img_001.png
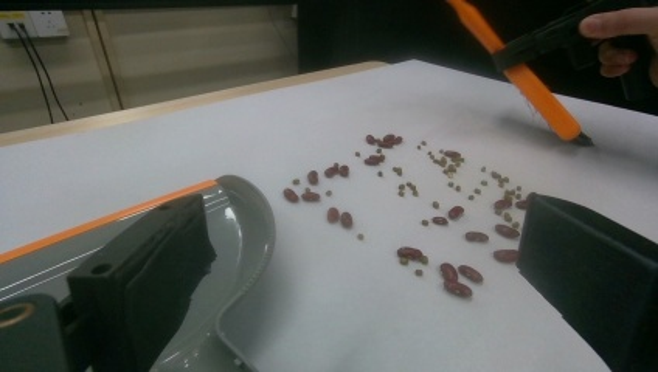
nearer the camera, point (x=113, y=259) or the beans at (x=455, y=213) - Point (x=113, y=259)
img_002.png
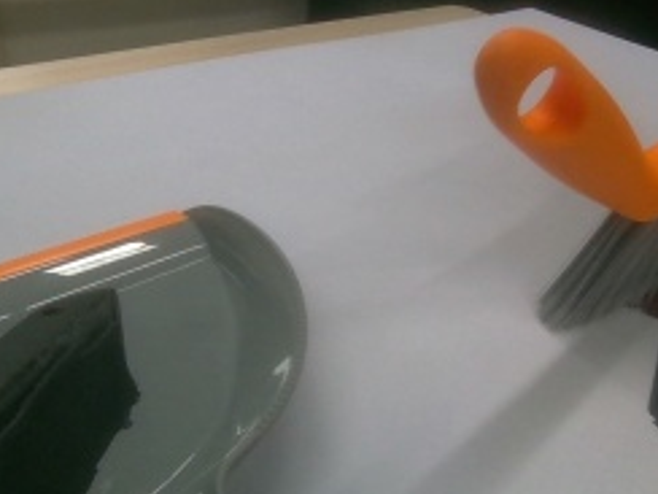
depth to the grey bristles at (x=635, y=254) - 23.3 cm
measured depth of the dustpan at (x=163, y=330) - 21.3 cm
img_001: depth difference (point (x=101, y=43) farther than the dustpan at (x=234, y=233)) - 96.6 cm
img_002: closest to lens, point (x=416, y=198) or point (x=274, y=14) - Point (x=416, y=198)
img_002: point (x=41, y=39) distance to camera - 137.5 cm
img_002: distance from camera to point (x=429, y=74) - 46.9 cm
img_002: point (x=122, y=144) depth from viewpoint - 32.8 cm
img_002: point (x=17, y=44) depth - 134.8 cm
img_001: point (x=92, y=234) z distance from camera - 21.6 cm
